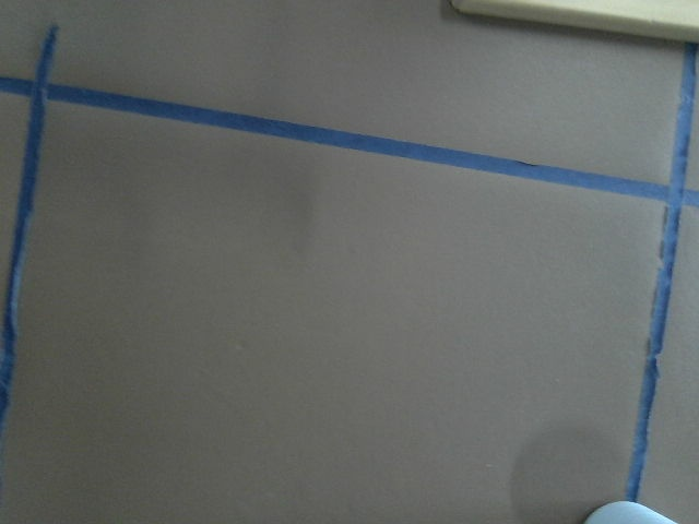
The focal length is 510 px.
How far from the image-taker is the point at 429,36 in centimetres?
31.9

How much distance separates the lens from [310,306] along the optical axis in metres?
0.32

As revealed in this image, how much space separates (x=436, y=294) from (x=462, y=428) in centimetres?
8.7

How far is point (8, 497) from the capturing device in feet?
1.04

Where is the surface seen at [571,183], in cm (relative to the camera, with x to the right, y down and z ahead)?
(14.1, -5.2, 32.3)

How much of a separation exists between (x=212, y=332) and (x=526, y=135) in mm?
234

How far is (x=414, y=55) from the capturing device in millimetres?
319

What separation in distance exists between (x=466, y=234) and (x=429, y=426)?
12.4 cm

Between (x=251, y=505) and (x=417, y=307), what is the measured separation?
16.3 centimetres

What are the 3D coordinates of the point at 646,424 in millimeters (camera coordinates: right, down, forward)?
(190, 103, 326)

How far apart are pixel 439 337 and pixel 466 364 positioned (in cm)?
2.4

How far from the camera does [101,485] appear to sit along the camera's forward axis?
31.8 centimetres

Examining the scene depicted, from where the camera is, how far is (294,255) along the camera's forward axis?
319 mm

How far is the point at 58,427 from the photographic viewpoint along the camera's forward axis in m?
0.32

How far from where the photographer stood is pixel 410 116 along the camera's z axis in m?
0.32

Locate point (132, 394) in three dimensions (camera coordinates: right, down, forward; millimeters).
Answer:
(-136, 81, 317)

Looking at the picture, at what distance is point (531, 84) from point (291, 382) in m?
0.24

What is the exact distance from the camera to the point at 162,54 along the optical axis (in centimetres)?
31.4
